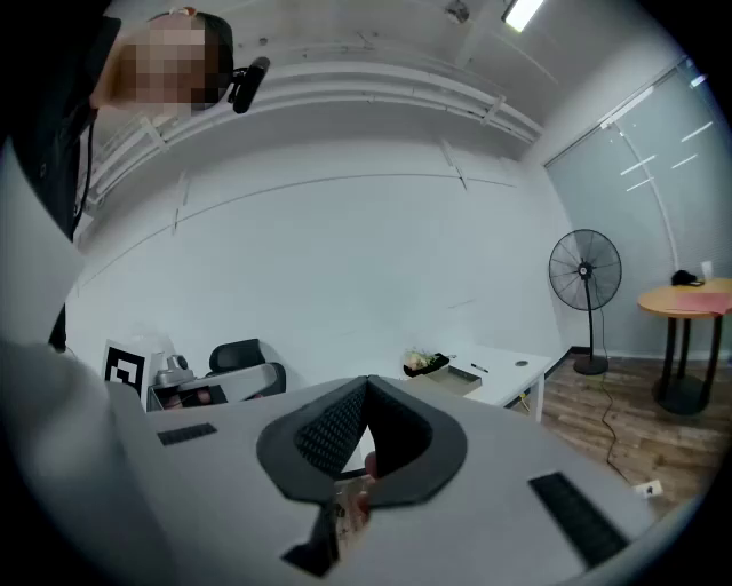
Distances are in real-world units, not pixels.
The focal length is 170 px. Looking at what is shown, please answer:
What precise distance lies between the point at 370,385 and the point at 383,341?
995mm

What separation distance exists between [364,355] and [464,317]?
76.8 centimetres

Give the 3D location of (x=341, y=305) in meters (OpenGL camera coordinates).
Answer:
(-0.160, -0.084, -1.050)

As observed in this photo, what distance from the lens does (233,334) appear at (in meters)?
0.932

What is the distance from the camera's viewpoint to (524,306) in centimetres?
125.8

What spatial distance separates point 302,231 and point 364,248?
43.0cm

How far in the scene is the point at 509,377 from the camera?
1.924 ft

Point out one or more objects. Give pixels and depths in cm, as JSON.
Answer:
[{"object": "flowers", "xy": [426, 362], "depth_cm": 94.5}, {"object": "desk", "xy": [508, 372], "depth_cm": 62.5}, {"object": "box", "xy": [460, 381], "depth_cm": 70.9}]

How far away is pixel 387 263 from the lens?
1123mm

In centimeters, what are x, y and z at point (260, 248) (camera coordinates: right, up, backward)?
(-71.4, 28.3, -102.4)

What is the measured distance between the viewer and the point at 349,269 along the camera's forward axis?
1.085 meters

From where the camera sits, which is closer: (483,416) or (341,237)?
(483,416)

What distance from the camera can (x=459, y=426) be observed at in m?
0.052

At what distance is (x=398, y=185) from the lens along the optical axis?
1223 mm

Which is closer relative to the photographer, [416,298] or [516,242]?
[416,298]

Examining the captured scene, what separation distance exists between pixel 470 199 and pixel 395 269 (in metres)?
1.032

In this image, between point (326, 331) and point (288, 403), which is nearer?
point (288, 403)

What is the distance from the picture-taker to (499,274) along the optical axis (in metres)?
1.250
